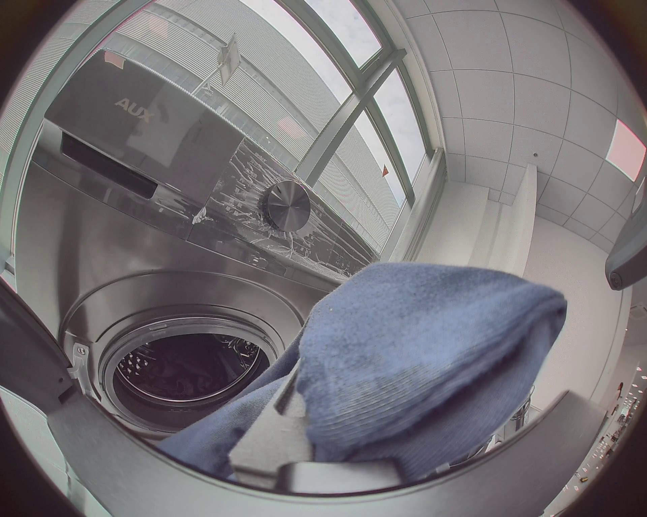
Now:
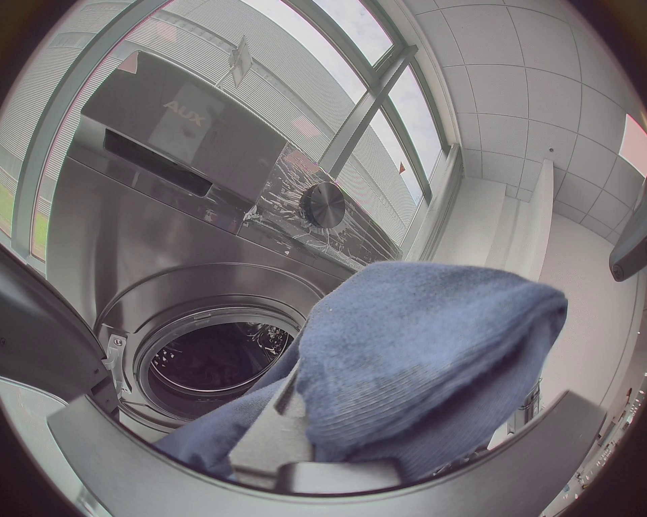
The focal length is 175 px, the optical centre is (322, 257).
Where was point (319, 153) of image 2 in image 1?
[302, 153]
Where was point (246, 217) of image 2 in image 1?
[195, 220]
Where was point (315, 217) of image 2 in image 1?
[275, 220]
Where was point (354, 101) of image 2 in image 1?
[340, 102]
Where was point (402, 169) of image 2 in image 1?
[386, 171]
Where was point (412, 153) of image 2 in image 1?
[396, 156]
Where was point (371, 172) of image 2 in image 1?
[354, 174]
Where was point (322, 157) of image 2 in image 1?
[304, 157]
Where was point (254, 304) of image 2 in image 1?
[214, 313]
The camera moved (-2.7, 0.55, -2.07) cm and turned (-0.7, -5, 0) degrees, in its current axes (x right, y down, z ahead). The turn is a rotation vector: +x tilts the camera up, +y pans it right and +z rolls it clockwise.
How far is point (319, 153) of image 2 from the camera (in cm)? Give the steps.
In image 1: (302, 153)
Lens distortion: too large to triangulate
Depth ≈ 106.1 cm
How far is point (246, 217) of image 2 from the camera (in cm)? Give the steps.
In image 1: (195, 220)
Lens distortion: too large to triangulate
Depth ≈ 17.0 cm
